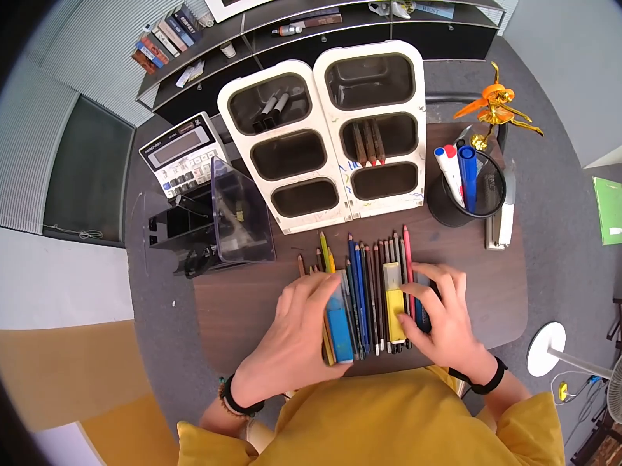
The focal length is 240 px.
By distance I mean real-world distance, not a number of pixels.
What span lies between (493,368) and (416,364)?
129 millimetres

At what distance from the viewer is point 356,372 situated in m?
0.323

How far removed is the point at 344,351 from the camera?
0.954 feet

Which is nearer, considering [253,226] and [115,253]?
[253,226]

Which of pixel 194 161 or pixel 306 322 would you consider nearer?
pixel 306 322

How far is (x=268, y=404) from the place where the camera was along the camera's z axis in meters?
0.461

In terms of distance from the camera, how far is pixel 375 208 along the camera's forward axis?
1.062 ft

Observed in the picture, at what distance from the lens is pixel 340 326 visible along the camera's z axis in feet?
0.958

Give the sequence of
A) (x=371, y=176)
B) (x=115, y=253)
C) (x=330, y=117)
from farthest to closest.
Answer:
(x=115, y=253)
(x=371, y=176)
(x=330, y=117)

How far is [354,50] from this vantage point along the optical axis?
0.166 meters

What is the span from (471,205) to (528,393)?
367mm

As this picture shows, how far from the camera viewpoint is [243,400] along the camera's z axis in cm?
24.8

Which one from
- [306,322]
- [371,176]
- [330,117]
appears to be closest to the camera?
[330,117]

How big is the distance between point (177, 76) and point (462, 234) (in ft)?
5.365

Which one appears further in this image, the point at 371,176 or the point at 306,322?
the point at 371,176

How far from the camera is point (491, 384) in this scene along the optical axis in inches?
9.13

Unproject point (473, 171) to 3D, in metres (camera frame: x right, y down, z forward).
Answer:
(0.185, -0.073, 0.224)

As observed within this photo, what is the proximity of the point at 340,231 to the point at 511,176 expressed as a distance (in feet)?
0.923

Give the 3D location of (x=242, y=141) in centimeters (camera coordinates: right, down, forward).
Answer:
(-7.8, -10.1, 24.6)

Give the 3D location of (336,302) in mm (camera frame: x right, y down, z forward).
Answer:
(32, 89, 296)

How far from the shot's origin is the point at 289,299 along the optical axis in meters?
0.275

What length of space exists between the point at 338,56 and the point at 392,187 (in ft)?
0.610

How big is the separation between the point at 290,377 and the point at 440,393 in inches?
9.08
